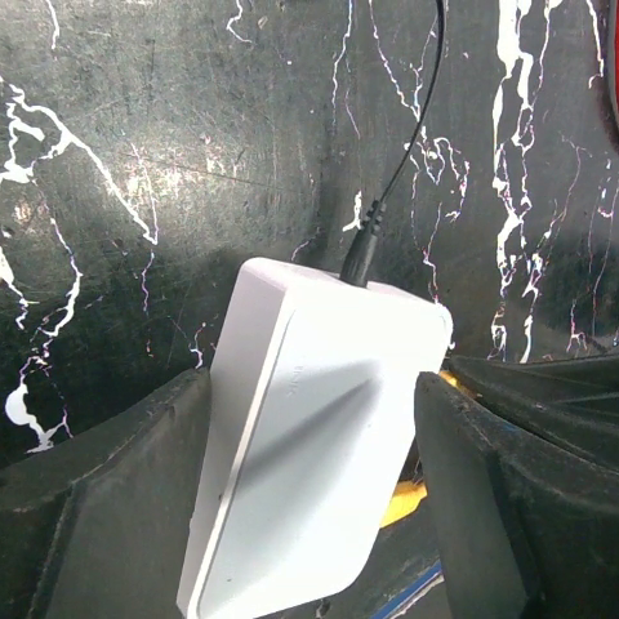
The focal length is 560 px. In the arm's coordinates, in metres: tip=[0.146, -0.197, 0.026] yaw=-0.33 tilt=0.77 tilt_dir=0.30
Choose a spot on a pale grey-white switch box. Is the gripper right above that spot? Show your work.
Pale grey-white switch box: pixel (321, 424)
Where the gripper would land: (308, 381)
Gap right in the image ≈ 0.001 m
Gap up in the image ≈ -0.012 m
Image right, in the arm's axes = (cos(yaw), sin(yaw)) = (cos(-0.33), sin(-0.33)) = (0.946, -0.324)
Image up, in the arm's axes = (-sin(yaw), cos(yaw)) = (0.324, 0.946)
Move = gap right · image right + gap up · image up = 0.001 · (0.946, -0.324) + (-0.012) · (0.324, 0.946) = (-0.003, -0.012) m
New position = tip + move = (0.146, -0.197) + (-0.003, -0.012) = (0.143, -0.209) m
Distance to move = √((-0.003)² + (-0.012)²) = 0.012 m
Lined up (within 0.02 m)? 0.012 < 0.02, so yes
